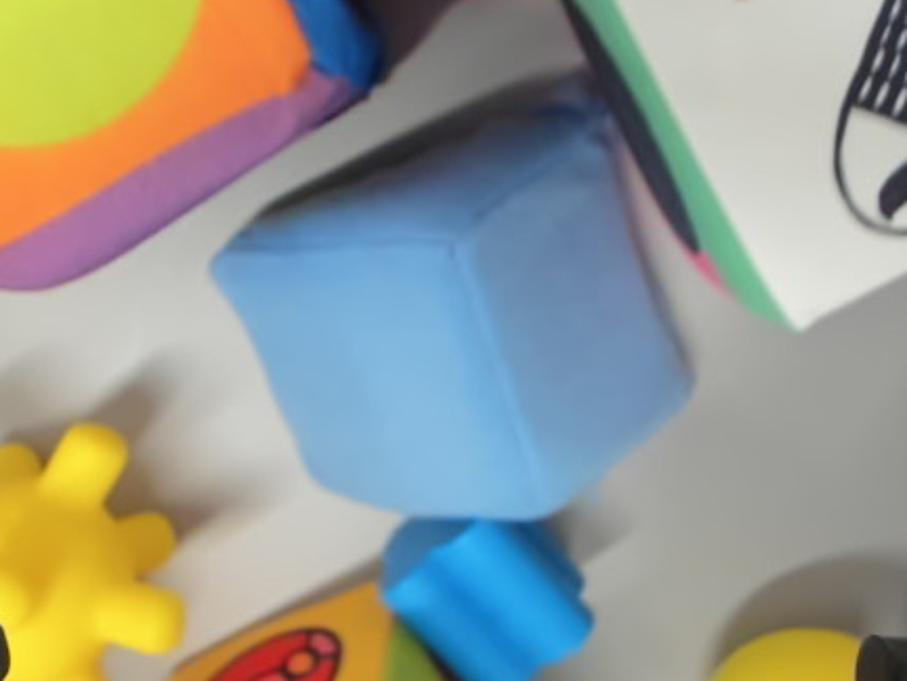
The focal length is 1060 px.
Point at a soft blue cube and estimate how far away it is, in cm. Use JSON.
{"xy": [452, 320], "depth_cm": 21.4}
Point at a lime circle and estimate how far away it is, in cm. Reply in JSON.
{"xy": [32, 36], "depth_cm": 17.4}
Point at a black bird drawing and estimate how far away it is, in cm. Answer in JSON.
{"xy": [870, 57], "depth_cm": 17.1}
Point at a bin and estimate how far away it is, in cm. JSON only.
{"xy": [851, 436], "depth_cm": 27.2}
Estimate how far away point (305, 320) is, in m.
0.23
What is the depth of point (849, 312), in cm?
26.2
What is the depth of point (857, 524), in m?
0.28
